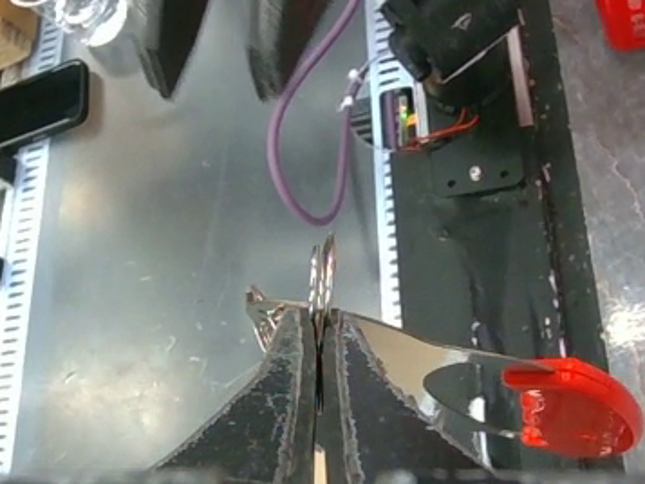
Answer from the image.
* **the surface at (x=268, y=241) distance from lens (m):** 0.650
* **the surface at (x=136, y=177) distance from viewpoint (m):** 0.728
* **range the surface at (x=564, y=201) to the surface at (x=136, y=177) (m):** 0.385
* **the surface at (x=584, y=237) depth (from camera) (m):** 0.560
